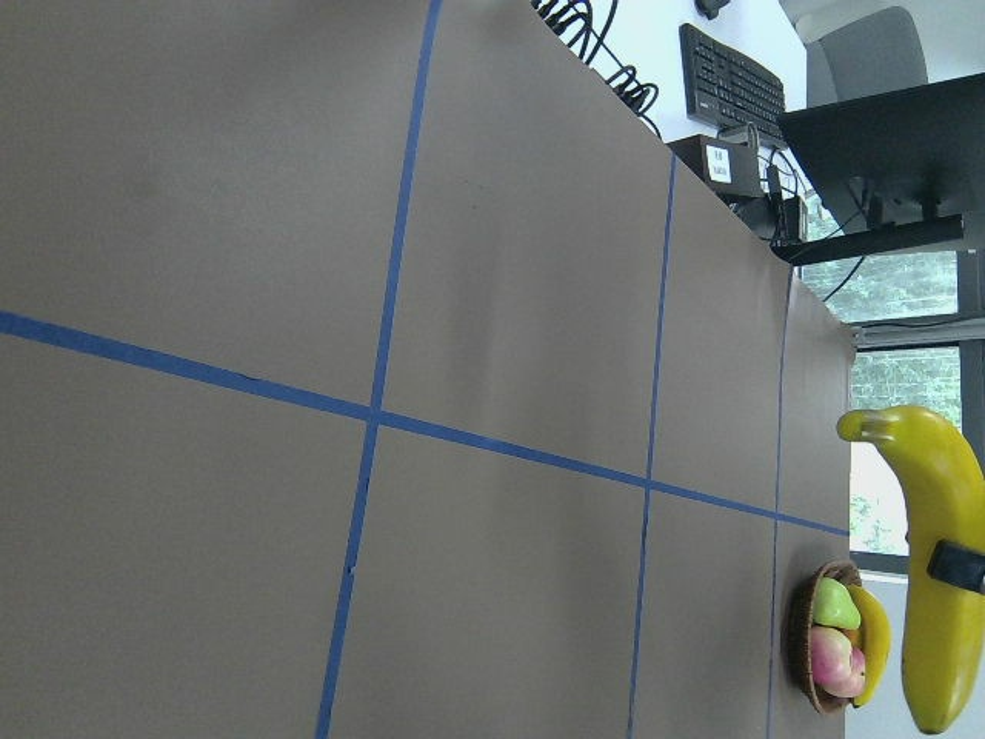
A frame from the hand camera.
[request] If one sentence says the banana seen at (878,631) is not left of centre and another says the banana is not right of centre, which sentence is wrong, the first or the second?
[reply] The second
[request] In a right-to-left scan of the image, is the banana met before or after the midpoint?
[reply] Before
